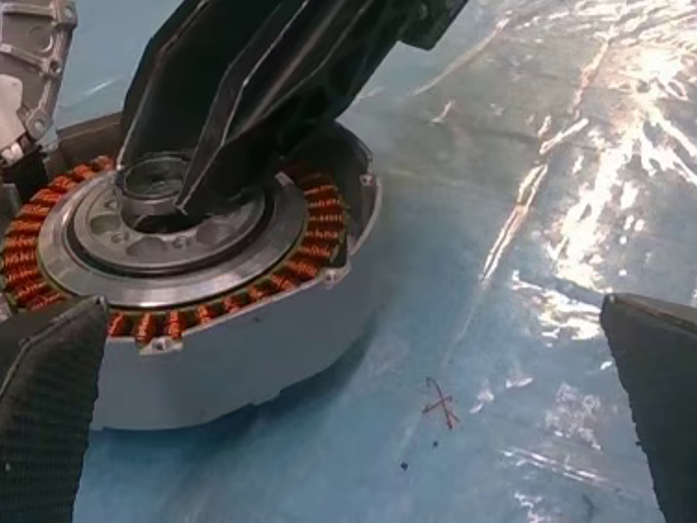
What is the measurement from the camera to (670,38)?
0.997ft

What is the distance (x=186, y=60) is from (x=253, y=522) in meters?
0.102

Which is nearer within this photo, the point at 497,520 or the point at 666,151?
the point at 497,520

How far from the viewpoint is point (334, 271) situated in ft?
0.447

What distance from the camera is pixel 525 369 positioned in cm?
16.1

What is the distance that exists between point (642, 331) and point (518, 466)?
0.186 ft

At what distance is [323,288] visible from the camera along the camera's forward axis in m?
0.133

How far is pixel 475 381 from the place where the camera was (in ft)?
0.520

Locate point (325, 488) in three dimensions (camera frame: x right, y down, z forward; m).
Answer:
(-0.005, 0.043, 0.137)

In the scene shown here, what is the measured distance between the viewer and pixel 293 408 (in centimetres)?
15.2

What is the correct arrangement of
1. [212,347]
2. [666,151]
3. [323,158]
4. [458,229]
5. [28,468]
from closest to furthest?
[28,468] < [212,347] < [323,158] < [458,229] < [666,151]

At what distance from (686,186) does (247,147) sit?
0.137 meters

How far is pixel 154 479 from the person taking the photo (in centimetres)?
13.8

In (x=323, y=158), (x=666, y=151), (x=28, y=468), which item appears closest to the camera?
(x=28, y=468)

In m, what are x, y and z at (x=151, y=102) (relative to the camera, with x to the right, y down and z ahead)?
(-0.045, -0.036, 0.162)

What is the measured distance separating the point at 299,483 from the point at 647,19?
0.270 metres

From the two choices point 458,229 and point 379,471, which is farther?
point 458,229

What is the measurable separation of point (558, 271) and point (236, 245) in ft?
0.282

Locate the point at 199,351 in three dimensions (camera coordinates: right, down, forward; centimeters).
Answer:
(-2.5, 1.5, 12.3)

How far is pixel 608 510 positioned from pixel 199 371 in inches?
3.03

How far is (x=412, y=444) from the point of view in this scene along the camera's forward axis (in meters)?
0.145

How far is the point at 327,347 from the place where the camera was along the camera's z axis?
0.141 metres

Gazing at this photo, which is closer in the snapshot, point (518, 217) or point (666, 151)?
point (518, 217)
